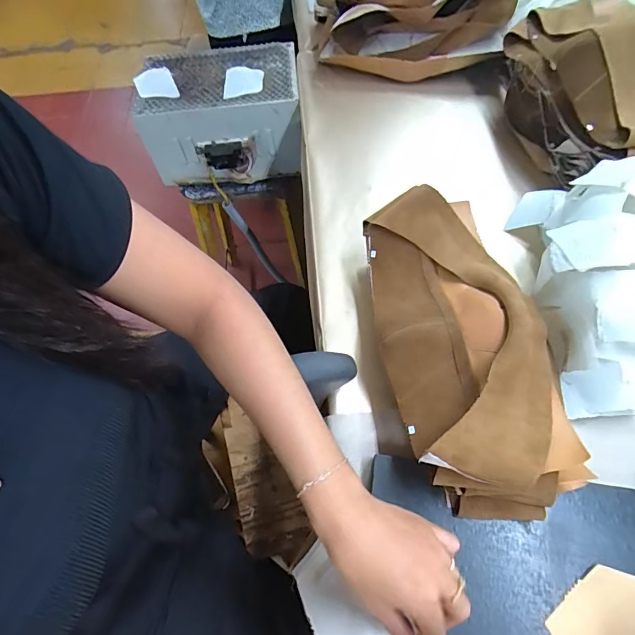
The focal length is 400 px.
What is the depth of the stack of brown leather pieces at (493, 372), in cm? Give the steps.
Opposite edges: (409, 189), (523, 520)
Real size ≈ 36.5 cm
Size in pixels = sqrt((523 - 409)^2 + (520 - 189)^2) = 350 px
Depth = focal length * real size / size in pixels = 400 * 36.5 / 350 = 41.7 cm
